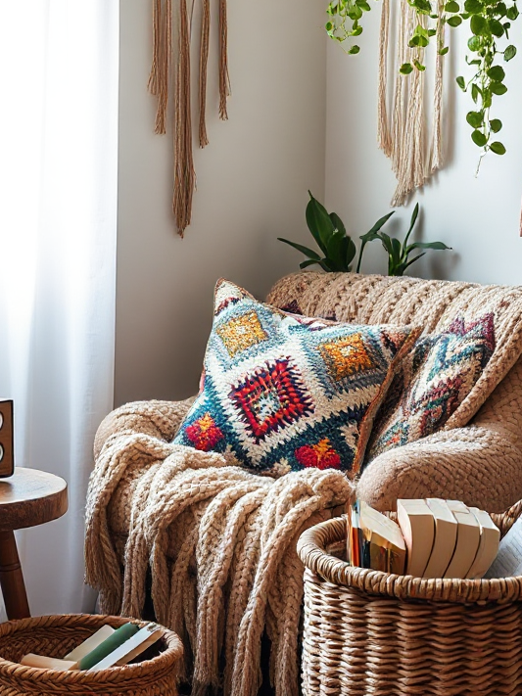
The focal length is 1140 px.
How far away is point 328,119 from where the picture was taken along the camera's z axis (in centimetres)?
314

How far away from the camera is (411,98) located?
2.78m

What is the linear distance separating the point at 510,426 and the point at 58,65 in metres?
1.27

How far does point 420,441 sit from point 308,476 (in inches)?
10.0

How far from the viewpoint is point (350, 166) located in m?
3.06

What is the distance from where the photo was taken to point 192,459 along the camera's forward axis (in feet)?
7.17

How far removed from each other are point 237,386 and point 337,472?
375 mm

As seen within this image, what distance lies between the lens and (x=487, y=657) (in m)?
1.63

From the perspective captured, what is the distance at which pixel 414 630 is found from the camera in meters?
1.63

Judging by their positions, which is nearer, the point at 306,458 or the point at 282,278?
the point at 306,458

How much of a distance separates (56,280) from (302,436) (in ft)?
2.34

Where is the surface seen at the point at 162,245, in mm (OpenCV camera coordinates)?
(-249, -259, 2848)

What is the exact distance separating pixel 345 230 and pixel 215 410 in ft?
2.63

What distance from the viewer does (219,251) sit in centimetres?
296

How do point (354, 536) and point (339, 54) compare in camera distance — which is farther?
point (339, 54)

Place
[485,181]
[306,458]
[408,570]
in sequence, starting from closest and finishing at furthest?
[408,570], [306,458], [485,181]

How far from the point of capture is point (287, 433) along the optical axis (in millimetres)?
2244

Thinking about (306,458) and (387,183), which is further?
(387,183)

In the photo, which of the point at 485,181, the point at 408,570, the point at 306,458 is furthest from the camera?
the point at 485,181

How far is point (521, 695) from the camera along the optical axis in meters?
1.65

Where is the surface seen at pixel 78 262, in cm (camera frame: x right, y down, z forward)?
(-41, -19, 257)

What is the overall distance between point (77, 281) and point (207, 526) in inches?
30.3

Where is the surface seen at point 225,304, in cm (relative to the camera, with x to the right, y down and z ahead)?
(-8, -10, 255)
